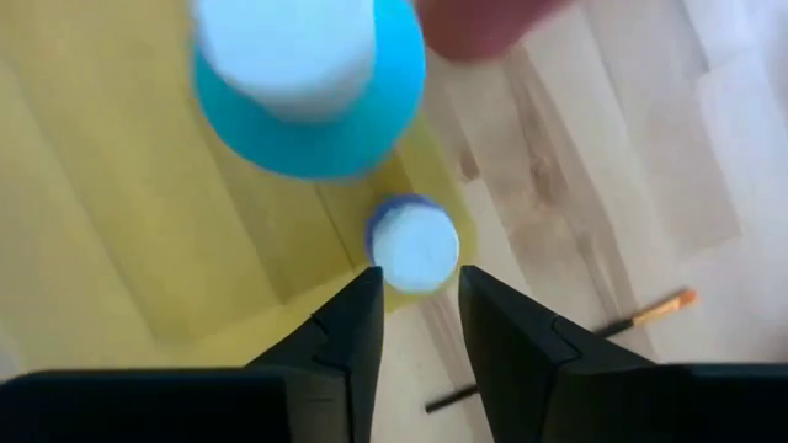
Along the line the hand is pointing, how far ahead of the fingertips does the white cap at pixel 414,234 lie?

Something like 1.6 cm.

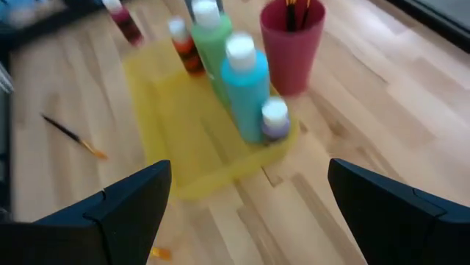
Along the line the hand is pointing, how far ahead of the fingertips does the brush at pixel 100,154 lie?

Something like 25.1 cm.

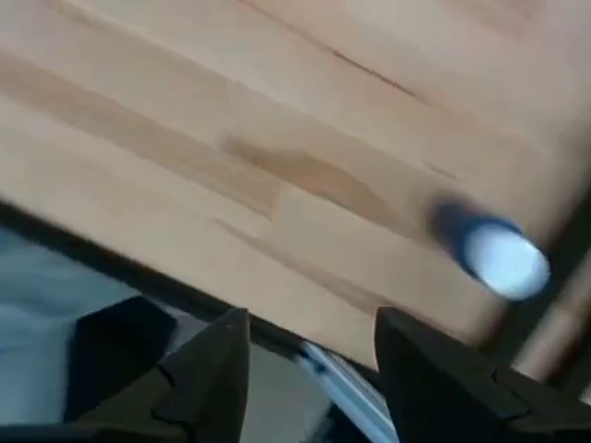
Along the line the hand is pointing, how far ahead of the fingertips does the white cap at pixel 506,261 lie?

Something like 10.2 cm.

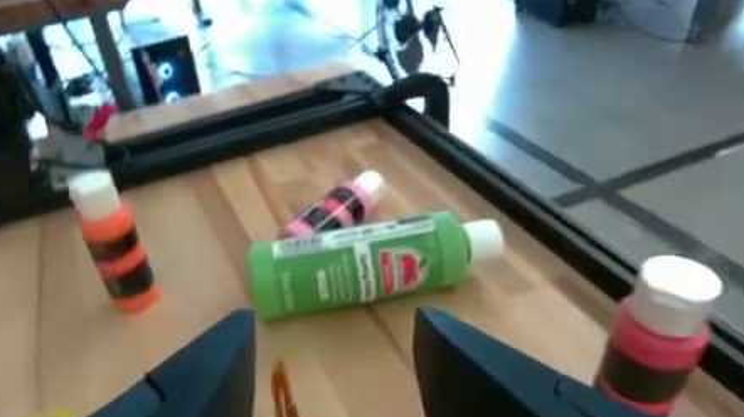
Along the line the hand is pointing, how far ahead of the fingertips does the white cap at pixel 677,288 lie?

Something like 9.6 cm.

